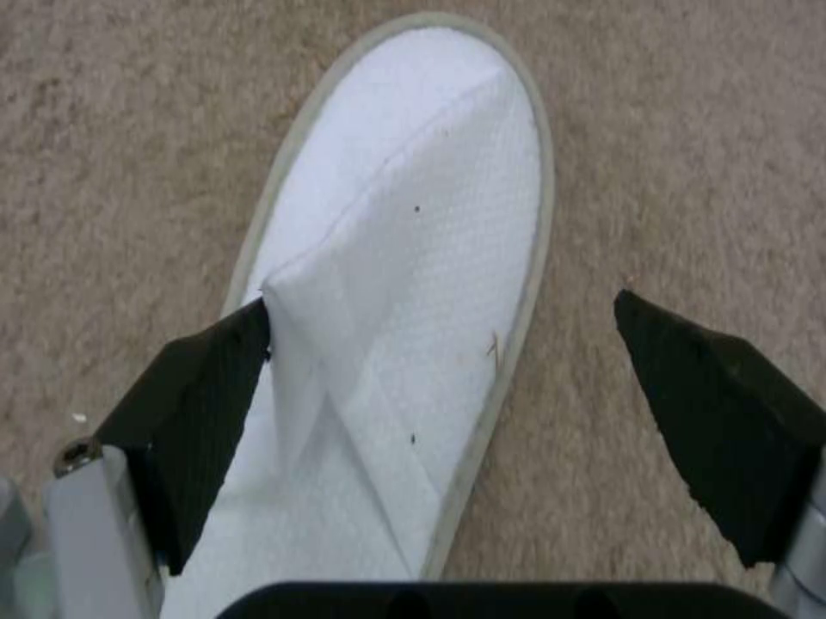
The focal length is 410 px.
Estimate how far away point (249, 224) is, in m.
0.16
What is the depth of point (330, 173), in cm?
15.1
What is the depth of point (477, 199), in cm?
14.9
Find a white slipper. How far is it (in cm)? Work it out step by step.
Location: (394, 250)
Edges: (228, 294), (513, 370)
Apparent size = √((513 - 228)² + (370 - 294)²) = 295 px
Actual size ≈ 10.6 cm
Depth = focal length · actual size / apparent size = 410 · 10.6 / 295 = 14.7 cm
